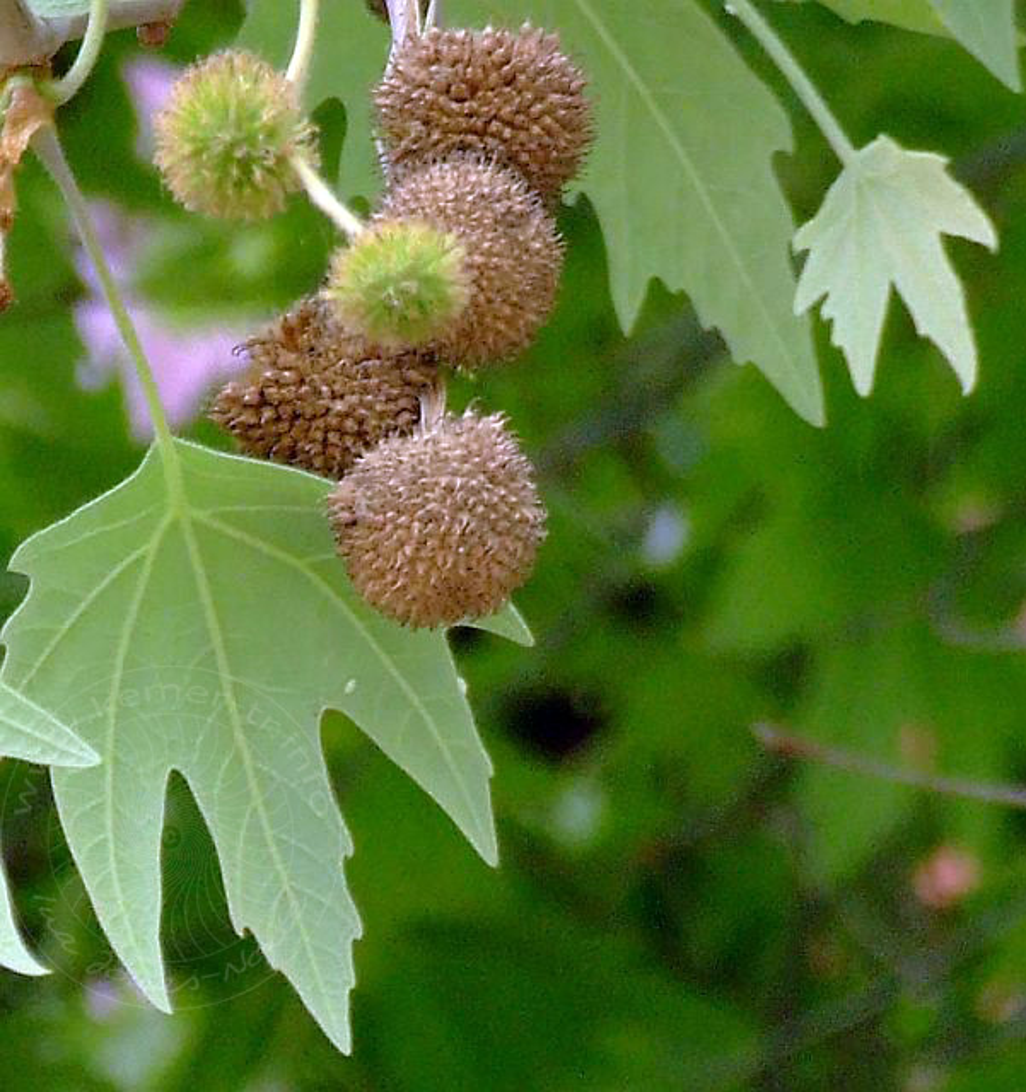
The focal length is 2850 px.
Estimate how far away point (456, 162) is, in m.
0.320
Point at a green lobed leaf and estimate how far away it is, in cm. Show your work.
Location: (893, 253)
Edge pixels: (869, 389), (886, 137)
Apparent size = sqrt((886 - 869)^2 + (389 - 137)^2) = 253 px
True size ≈ 3.2 cm
Distance from the camera = focal length * true size / apparent size = 2850 * 3.2 / 253 = 36.0 cm
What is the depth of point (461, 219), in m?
0.308
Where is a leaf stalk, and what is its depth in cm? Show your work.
Location: (104, 275)
Edge pixels: (43, 128), (176, 456)
Apparent size = sqrt((176 - 43)^2 + (456 - 128)^2) = 354 px
True size ≈ 4.2 cm
Distance from the camera = focal length * true size / apparent size = 2850 * 4.2 / 354 = 33.8 cm
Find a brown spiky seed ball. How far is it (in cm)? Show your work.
Location: (321, 393)
Edge pixels: (214, 401), (434, 384)
Apparent size = sqrt((434 - 214)^2 + (401 - 384)^2) = 221 px
True size ≈ 2.5 cm
Distance from the camera = focal length * true size / apparent size = 2850 * 2.5 / 221 = 32.2 cm
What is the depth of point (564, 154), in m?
0.330
